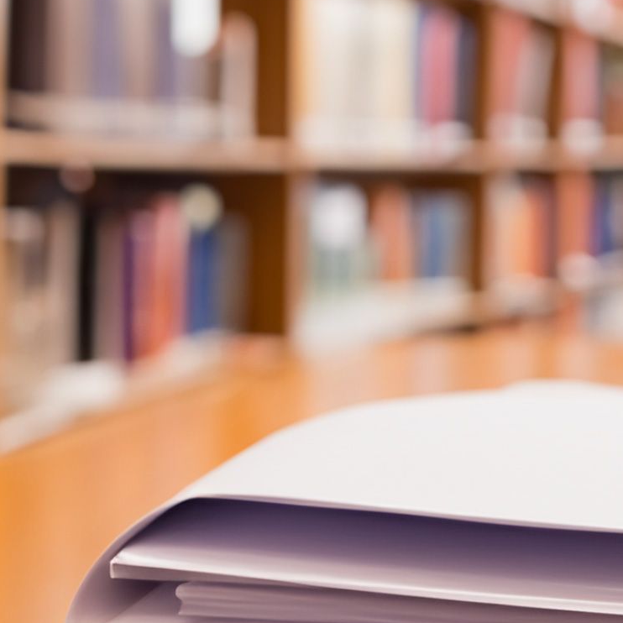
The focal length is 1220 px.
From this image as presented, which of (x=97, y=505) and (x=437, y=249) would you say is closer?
(x=97, y=505)

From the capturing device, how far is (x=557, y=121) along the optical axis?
133 inches

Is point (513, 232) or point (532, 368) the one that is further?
point (513, 232)

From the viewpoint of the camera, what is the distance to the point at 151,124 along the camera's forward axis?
1.88 meters

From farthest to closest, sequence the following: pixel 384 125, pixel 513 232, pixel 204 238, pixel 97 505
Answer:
pixel 513 232 → pixel 384 125 → pixel 204 238 → pixel 97 505

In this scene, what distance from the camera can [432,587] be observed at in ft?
1.04

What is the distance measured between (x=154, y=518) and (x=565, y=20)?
3206mm

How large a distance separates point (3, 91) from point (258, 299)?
0.75 meters

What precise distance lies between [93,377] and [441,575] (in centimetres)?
151

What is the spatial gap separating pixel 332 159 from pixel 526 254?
44.7 inches

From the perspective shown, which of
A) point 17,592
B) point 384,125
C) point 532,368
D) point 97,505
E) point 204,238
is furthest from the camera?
point 384,125

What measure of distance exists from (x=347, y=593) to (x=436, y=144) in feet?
8.09

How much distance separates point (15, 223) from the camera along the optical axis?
1668mm

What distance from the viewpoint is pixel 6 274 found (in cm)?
165

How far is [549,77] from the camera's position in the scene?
3.37 m

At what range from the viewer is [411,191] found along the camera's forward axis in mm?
3080

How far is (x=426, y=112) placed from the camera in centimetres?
271

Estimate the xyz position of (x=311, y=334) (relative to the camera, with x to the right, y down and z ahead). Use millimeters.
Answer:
(-1, 43, 2263)

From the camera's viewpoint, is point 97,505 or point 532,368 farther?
point 532,368

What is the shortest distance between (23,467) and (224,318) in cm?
155

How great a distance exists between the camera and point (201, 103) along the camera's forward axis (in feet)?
6.61

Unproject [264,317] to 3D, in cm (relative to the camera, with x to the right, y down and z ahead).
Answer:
(-9, 1, 221)

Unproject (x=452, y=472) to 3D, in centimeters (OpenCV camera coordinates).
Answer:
(4, 5, 35)
